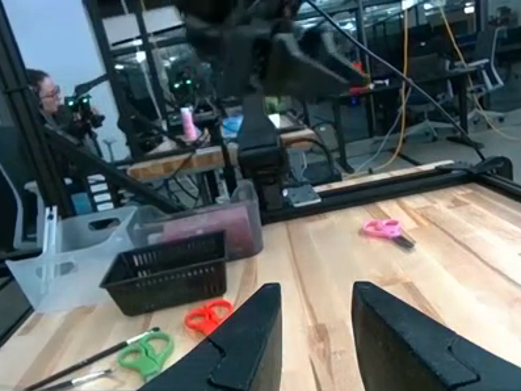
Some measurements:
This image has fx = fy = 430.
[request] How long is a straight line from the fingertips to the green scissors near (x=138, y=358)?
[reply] Around 0.373 metres.
